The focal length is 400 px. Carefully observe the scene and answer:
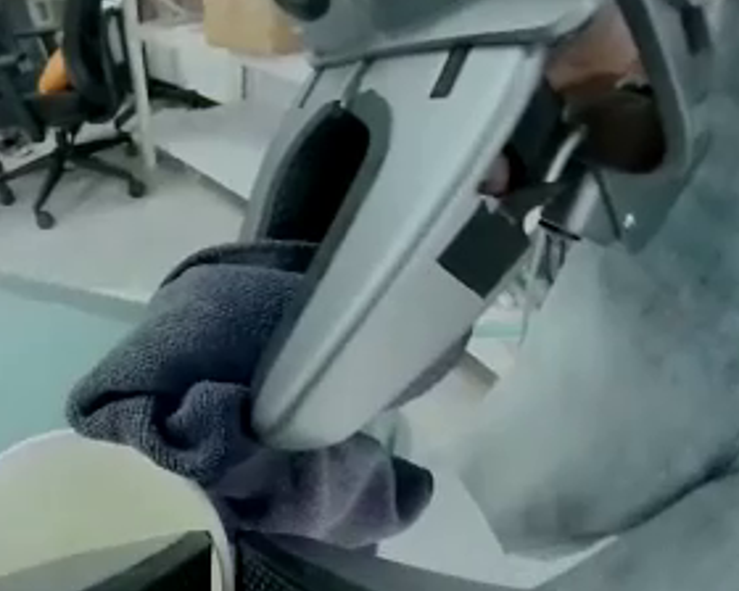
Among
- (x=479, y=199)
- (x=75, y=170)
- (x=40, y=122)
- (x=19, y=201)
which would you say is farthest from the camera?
(x=75, y=170)

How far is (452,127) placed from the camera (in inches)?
3.55

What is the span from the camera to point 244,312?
10.8 cm

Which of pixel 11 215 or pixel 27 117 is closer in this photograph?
pixel 27 117

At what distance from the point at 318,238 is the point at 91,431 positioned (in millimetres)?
93

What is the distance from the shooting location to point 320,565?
0.211 feet

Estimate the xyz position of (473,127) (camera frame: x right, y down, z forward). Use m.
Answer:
(0.023, -0.035, 0.086)

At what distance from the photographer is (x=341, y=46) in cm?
12.6

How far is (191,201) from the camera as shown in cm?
140.6

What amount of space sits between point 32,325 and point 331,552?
0.242 meters

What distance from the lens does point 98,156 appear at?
1492mm

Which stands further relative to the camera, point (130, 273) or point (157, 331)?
point (130, 273)

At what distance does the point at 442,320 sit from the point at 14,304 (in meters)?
0.271

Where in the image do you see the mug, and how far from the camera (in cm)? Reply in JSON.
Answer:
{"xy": [48, 526], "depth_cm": 7.4}

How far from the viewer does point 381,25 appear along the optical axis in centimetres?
11.4

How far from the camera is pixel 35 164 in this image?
1298mm

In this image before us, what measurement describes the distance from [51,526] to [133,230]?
1.398 m

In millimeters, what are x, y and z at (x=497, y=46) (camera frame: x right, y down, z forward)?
(31, -54, 87)
